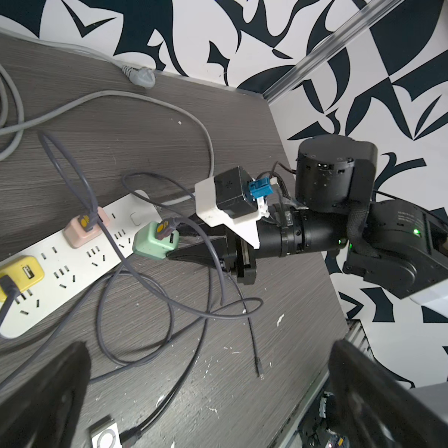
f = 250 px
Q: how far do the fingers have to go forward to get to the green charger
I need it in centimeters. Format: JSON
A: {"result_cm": 17.7}
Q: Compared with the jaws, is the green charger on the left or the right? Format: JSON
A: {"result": "left"}
